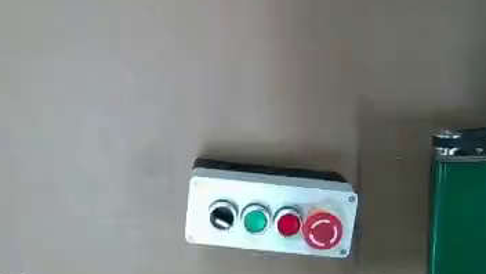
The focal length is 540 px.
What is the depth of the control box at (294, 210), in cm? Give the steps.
Real size ≈ 17.0 cm
Opposite edges: (188, 199), (355, 217)
Apparent size = √((355 - 188)² + (217 - 199)²) = 168 px
Depth = focal length · real size / apparent size = 540 · 17.0 / 168 = 54.6 cm
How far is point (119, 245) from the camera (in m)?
0.62
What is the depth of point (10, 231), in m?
0.61
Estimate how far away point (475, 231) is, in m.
0.55
